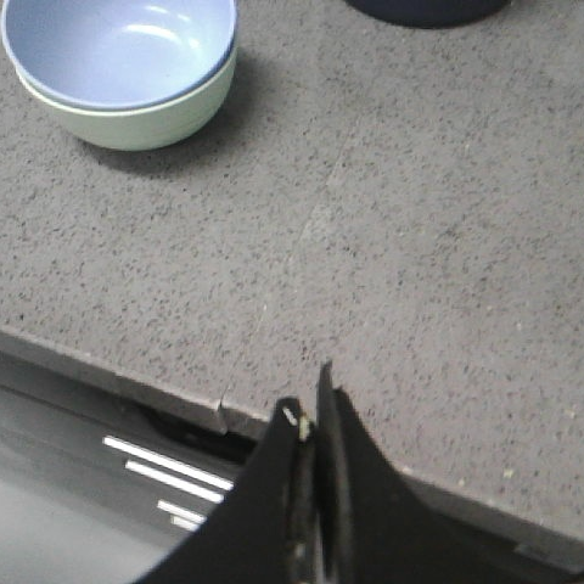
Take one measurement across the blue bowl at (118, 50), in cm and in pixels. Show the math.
Physical size: about 12.1 cm
Edges: (9, 55), (228, 55)
Size in pixels = 228 - 9 = 219 px
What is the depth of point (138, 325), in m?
0.324
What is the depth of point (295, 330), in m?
0.322
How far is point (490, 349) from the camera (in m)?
0.315
